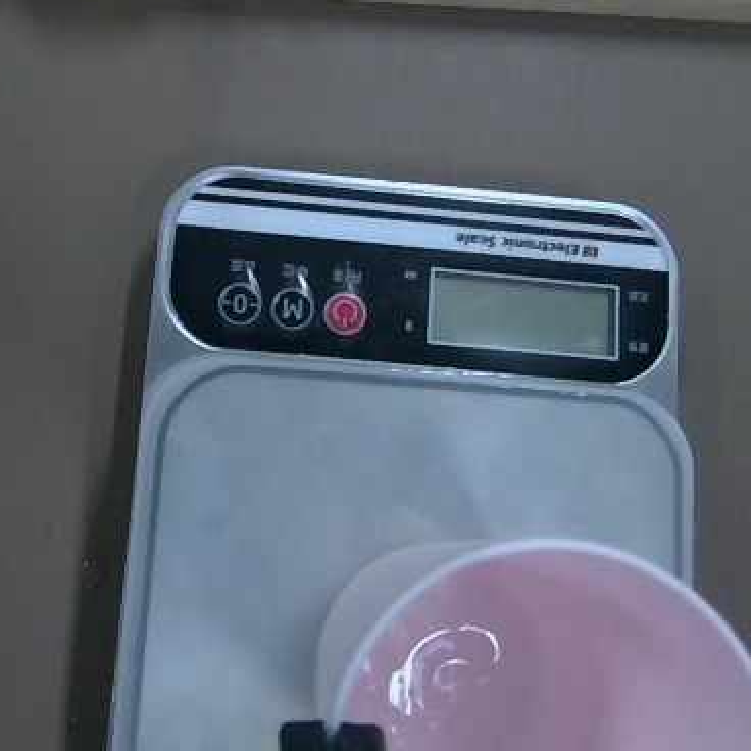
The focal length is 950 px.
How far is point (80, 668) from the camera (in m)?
0.267
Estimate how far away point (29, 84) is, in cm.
29.0
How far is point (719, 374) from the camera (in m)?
0.291
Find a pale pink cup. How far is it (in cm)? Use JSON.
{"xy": [570, 670], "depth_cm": 22.4}
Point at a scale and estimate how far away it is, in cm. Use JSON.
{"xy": [282, 527], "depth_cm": 24.2}
